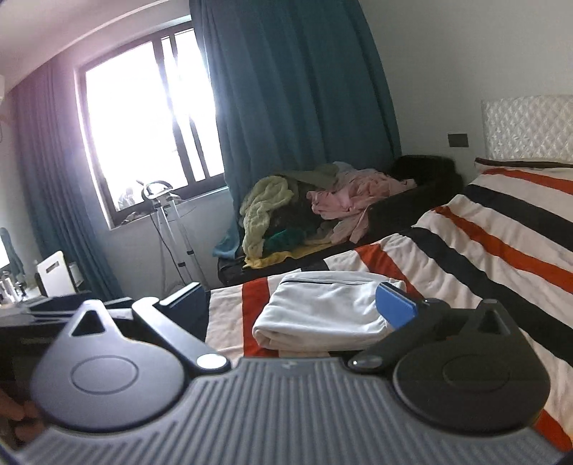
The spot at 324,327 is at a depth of 53.7cm.
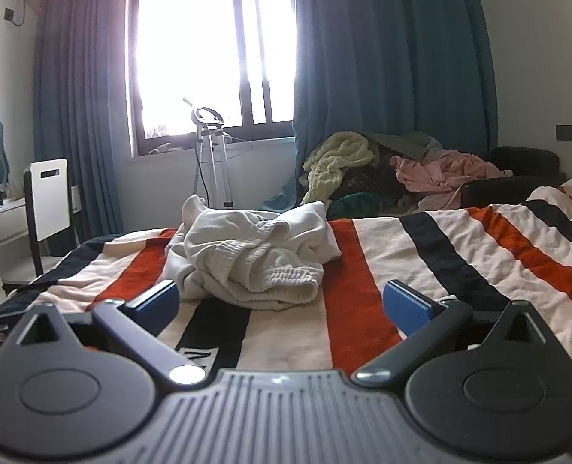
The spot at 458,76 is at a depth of 165.0cm.
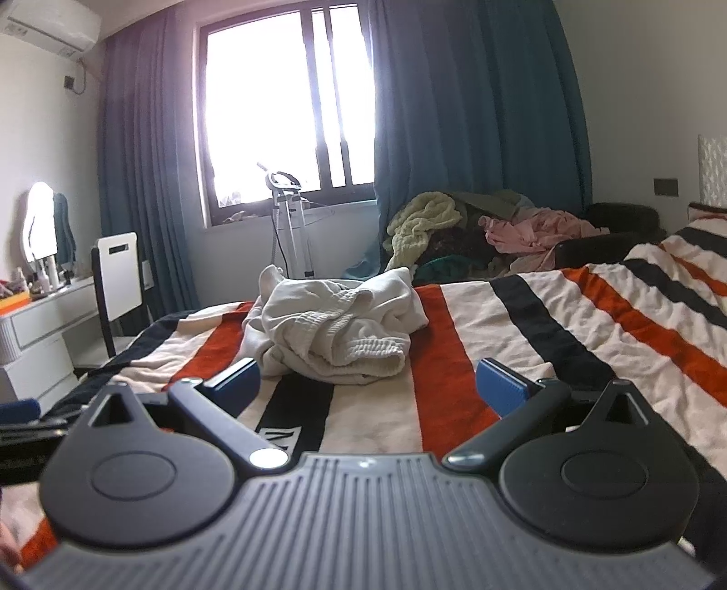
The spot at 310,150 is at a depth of 188.7cm.
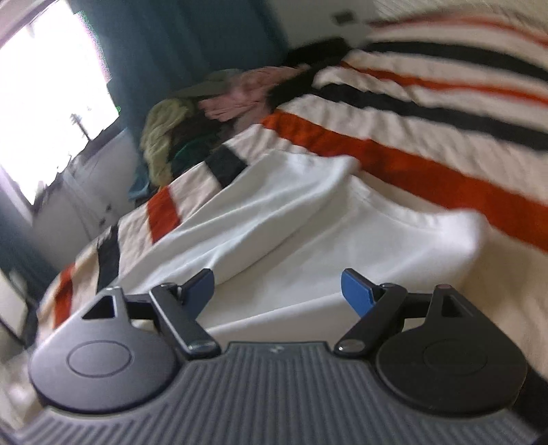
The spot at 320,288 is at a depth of 27.6cm.
